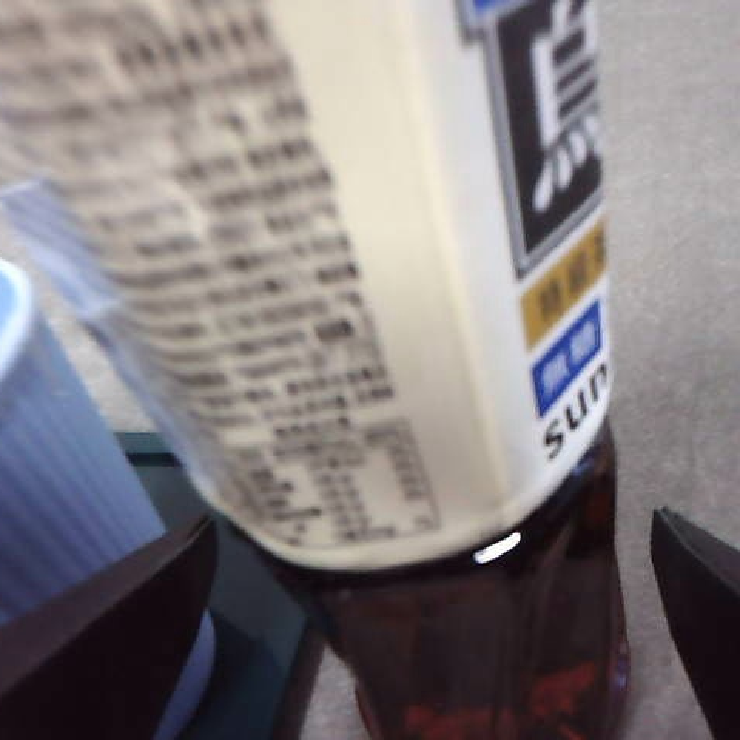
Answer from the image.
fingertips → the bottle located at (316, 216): 8.2 centimeters
